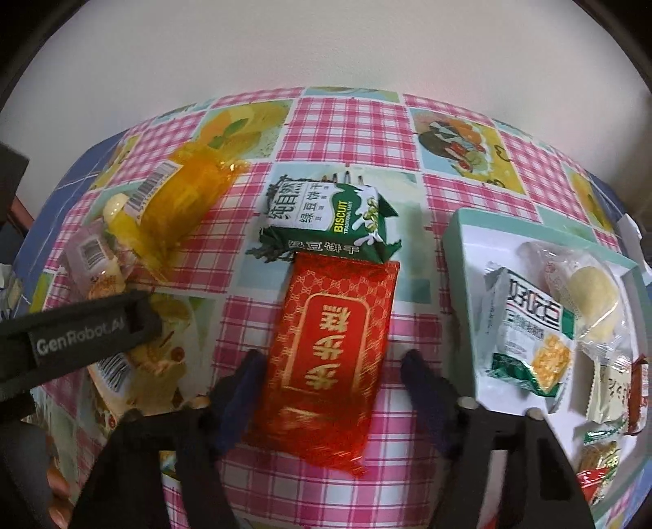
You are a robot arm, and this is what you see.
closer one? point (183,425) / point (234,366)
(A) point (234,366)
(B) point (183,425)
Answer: B
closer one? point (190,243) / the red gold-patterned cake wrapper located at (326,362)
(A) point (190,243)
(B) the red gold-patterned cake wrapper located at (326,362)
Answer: B
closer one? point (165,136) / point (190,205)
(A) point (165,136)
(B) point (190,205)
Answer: B
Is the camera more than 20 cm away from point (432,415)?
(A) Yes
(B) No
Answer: B
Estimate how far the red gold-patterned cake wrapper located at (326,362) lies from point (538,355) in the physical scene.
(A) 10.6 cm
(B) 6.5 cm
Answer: A
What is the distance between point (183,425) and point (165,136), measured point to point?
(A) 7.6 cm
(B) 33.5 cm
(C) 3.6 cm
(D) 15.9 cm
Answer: B
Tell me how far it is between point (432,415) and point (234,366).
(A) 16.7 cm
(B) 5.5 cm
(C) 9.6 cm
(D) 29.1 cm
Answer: C
